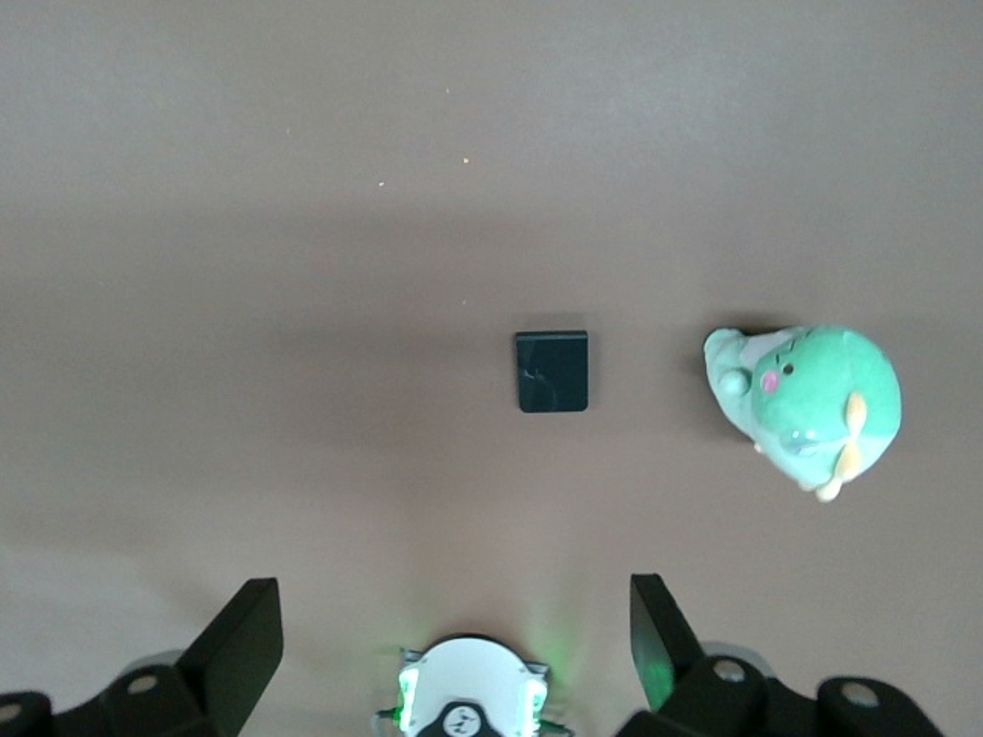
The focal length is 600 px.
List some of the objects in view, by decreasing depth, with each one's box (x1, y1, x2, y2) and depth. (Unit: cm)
black square box: [515, 332, 588, 413]; 60.1 cm
green plush dinosaur toy: [703, 326, 902, 502]; 42.3 cm

